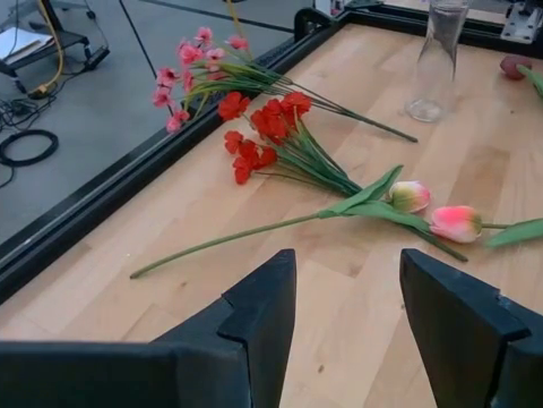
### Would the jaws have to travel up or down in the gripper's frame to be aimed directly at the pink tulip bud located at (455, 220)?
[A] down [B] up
A

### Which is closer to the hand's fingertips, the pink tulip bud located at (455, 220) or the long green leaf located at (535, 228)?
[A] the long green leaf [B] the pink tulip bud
B

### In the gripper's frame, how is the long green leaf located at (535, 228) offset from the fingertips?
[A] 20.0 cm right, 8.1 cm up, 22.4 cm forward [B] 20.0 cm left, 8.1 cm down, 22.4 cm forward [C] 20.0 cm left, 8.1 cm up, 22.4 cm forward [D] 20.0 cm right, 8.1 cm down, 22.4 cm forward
D

